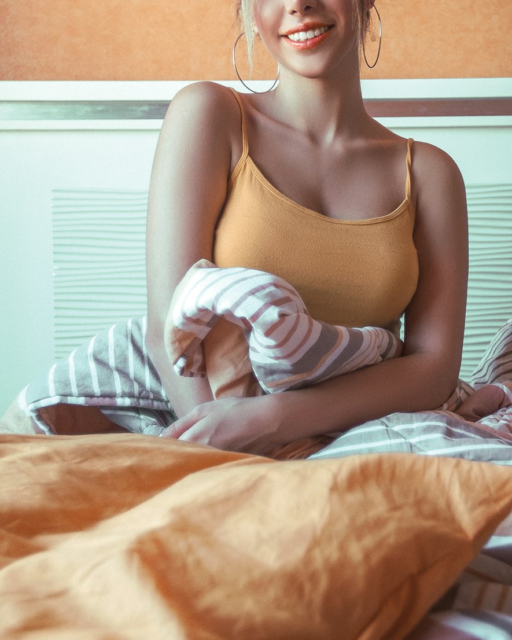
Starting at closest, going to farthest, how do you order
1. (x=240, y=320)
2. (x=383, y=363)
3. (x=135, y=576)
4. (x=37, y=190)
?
(x=135, y=576)
(x=240, y=320)
(x=383, y=363)
(x=37, y=190)

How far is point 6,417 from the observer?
1.07 metres

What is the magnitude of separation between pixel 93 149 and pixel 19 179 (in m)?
0.15

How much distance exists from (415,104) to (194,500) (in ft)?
4.45

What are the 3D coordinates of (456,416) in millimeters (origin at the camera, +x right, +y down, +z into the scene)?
(190, 91, 849)

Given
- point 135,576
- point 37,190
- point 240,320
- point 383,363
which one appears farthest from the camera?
point 37,190

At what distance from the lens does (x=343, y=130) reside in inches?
49.7

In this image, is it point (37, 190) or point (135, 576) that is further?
point (37, 190)

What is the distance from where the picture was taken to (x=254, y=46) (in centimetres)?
186

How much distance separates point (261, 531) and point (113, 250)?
4.41 ft

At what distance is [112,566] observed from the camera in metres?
0.39

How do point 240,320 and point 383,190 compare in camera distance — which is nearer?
point 240,320

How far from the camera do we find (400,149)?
50.2 inches

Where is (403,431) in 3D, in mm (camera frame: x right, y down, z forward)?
(126, 95, 765)

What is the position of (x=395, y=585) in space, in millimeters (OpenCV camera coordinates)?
(60, 115, 389)

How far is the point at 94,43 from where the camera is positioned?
1846mm

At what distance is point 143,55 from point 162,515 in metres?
1.55

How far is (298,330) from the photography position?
0.85 metres

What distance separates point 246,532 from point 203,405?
0.53 meters

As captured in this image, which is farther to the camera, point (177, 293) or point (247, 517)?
point (177, 293)

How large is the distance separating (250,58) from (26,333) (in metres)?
0.70

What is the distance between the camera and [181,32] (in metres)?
1.84

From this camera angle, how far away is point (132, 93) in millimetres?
1662
